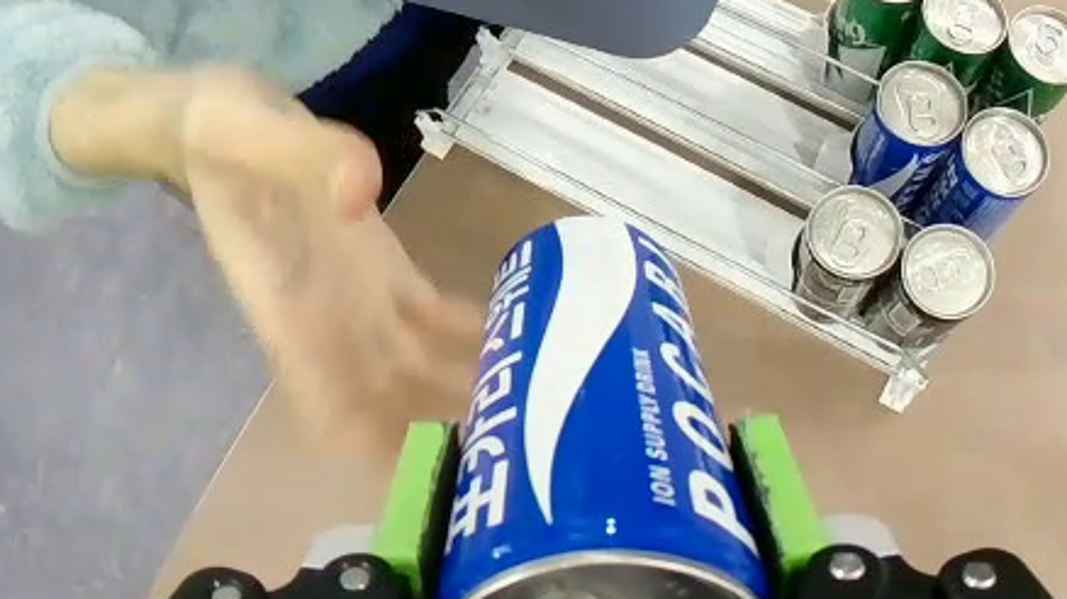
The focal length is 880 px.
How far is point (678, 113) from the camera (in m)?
0.615
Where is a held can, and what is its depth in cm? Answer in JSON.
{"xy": [593, 429], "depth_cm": 12.5}
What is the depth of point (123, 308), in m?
1.587
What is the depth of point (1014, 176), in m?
0.433
